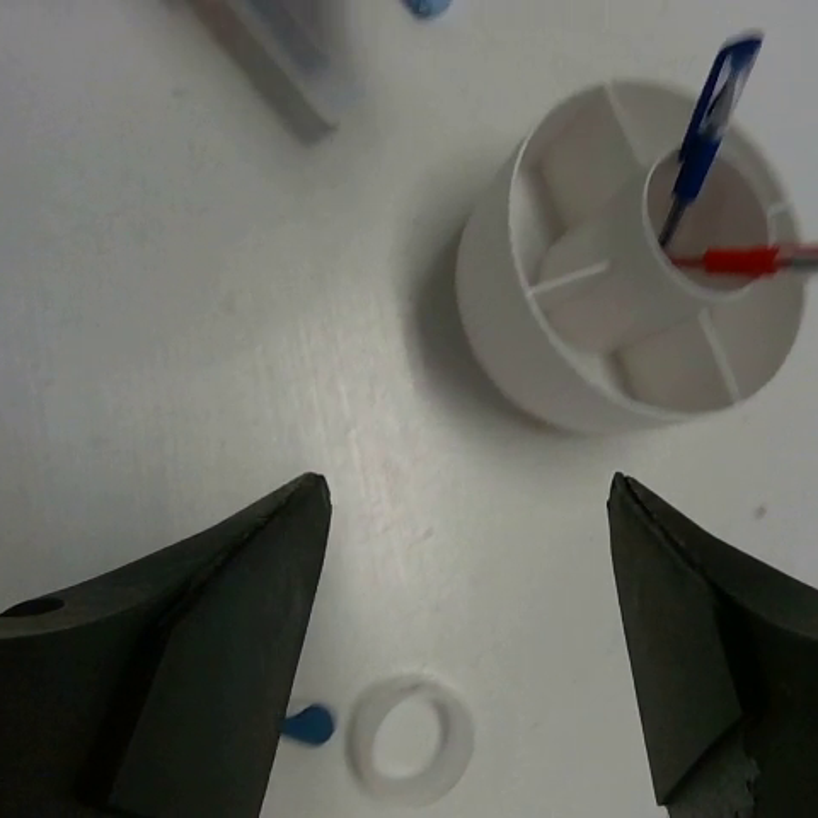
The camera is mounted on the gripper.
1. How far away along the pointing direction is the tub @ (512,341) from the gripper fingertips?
Roughly 11.7 cm ahead of the tips.
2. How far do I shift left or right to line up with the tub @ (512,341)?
1.3 cm to the right.
